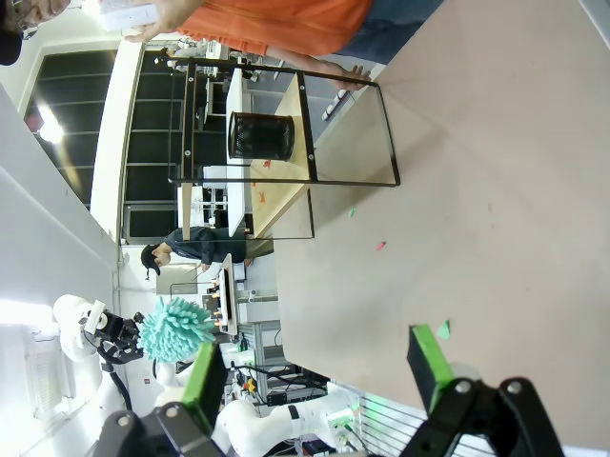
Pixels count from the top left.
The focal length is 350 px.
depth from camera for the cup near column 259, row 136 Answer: Around 21.6 in
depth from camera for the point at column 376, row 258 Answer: Around 24.4 in
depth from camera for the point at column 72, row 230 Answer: Around 127.0 in
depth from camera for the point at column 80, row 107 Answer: Around 172.0 in
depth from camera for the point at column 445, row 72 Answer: Around 16.5 in
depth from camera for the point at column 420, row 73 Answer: Around 18.5 in
